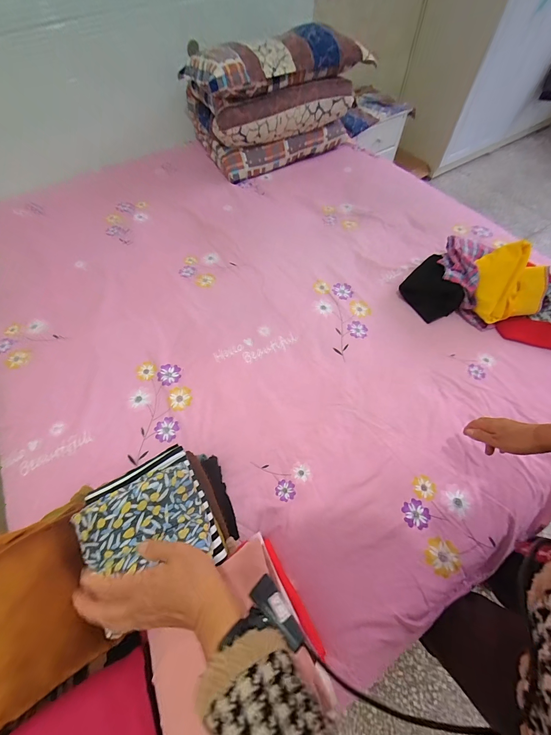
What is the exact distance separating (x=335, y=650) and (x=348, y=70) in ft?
5.812

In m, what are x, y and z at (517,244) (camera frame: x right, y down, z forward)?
(0.632, -0.322, 0.732)

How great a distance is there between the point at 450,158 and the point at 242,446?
2.342 meters

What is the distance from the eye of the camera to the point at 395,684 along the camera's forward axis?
873 mm

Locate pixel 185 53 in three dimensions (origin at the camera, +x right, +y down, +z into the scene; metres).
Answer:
(-0.359, -1.244, 1.083)

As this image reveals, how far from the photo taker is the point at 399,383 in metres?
0.774

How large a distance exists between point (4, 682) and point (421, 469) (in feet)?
2.447

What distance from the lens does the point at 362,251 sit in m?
0.996

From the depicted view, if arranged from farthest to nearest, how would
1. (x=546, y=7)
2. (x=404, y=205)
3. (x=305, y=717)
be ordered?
(x=546, y=7) > (x=404, y=205) > (x=305, y=717)

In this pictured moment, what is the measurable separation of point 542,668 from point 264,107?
4.750 feet

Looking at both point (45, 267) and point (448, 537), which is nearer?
point (448, 537)

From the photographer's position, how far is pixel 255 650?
0.865 ft

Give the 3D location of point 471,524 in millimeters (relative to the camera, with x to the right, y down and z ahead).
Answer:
(417, 333, 609)

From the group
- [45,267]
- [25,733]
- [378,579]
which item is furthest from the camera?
[45,267]

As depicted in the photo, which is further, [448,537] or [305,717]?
[448,537]

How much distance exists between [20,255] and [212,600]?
130.4 centimetres

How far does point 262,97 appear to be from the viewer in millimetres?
1005

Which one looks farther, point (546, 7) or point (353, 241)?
point (546, 7)

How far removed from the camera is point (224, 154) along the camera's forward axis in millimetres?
1147

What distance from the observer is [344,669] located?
522mm

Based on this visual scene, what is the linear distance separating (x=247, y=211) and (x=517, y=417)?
1122mm

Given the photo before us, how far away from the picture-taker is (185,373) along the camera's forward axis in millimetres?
808

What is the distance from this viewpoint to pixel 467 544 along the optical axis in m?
0.597
